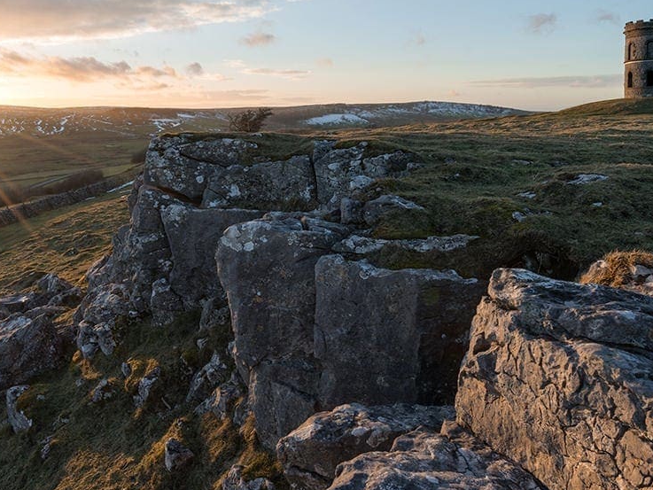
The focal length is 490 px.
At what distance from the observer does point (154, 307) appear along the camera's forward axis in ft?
72.9

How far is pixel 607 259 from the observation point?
1390cm

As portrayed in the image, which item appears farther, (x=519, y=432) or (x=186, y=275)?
(x=186, y=275)

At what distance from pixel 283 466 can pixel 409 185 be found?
1151 centimetres

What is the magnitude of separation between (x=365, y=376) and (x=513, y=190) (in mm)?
10755

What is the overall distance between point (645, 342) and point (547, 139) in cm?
3147

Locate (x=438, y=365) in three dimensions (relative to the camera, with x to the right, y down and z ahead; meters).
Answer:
(2.85, 3.17, 13.66)

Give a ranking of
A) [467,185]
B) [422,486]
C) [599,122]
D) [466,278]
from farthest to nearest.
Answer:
[599,122], [467,185], [466,278], [422,486]

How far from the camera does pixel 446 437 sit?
36.5 feet

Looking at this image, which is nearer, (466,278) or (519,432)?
(519,432)

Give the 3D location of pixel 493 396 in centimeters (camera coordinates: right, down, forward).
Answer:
(329, 304, 1059)

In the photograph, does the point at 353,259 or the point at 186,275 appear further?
the point at 186,275

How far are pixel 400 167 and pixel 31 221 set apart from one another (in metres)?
52.6

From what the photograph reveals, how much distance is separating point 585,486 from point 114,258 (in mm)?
24180

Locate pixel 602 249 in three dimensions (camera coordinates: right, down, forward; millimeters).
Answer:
(7759, 91, 15250)

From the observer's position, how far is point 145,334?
72.6ft

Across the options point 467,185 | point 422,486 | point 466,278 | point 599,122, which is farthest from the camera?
point 599,122

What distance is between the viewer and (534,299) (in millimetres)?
10310

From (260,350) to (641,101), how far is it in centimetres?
8097

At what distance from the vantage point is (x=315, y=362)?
15346 millimetres

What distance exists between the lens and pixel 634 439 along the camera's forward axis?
7880 millimetres

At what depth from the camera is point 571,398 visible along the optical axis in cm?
883
